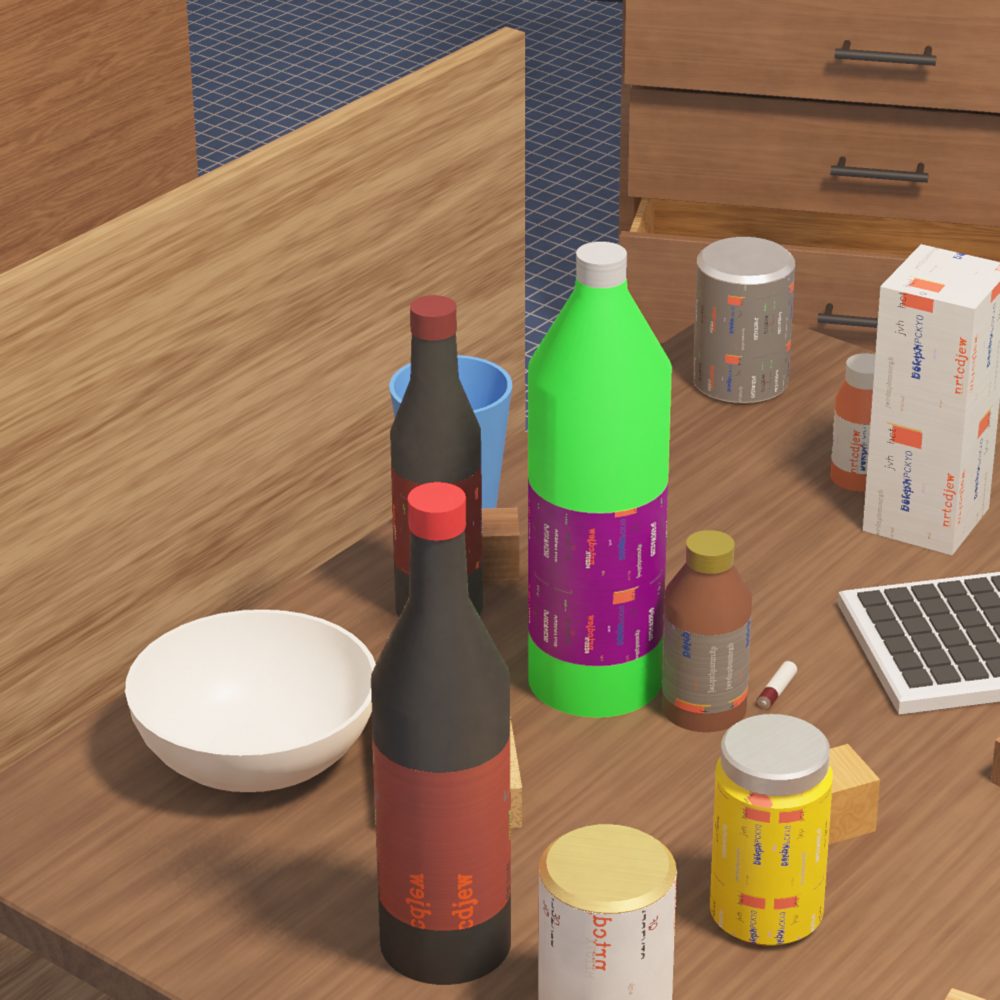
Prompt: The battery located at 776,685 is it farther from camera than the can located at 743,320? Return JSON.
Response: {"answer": false}

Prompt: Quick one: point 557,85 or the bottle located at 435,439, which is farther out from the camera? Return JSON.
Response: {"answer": "point 557,85"}

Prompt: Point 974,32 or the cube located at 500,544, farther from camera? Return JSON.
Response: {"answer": "point 974,32"}

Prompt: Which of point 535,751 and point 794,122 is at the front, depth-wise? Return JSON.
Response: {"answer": "point 535,751"}

